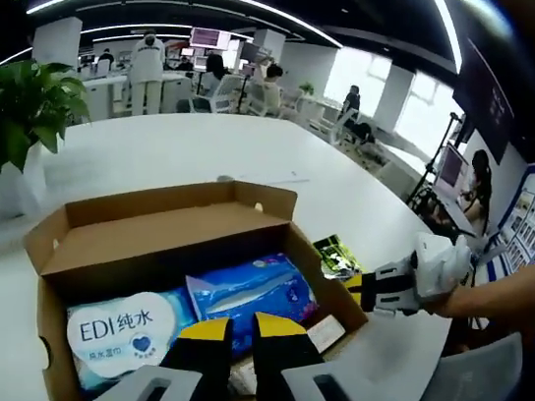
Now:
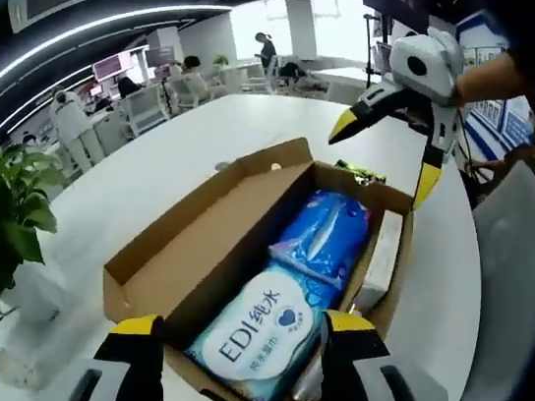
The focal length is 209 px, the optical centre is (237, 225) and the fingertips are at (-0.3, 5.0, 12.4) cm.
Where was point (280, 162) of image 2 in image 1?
[264, 205]
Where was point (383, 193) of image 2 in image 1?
[338, 297]
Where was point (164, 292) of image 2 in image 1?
[79, 255]
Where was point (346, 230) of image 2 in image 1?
[270, 309]
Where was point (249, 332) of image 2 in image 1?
[107, 330]
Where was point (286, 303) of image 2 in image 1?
[151, 331]
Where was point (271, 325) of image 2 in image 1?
[126, 338]
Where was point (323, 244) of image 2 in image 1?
[235, 306]
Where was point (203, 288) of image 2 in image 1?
[107, 268]
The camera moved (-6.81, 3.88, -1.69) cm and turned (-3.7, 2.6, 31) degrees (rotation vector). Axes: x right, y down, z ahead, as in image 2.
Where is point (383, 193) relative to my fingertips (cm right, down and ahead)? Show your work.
In image 1: (338, 297)
Lens distortion: too large to triangulate
Depth by eye ≈ 22.0 cm
Right of the camera ≈ 18.9 cm
Down from the camera ≈ -4.1 cm
From the fingertips = (right, down, depth) - fingertips = (18.9, -4.1, 22.0) - (-0.3, 5.0, 12.4) = (19.2, -9.1, 9.6) cm
Between the fingers? no
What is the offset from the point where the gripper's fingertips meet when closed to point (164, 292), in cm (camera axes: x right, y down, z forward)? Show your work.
In image 1: (79, 255)
Lens distortion: too large to triangulate
Depth by eye ≈ 18.5 cm
Right of the camera ≈ -6.9 cm
Down from the camera ≈ 6.5 cm
From the fingertips = (right, down, depth) - fingertips = (-6.9, 6.5, 18.5) - (-0.3, 5.0, 12.4) = (-6.6, 1.5, 6.1) cm
Between the fingers? no
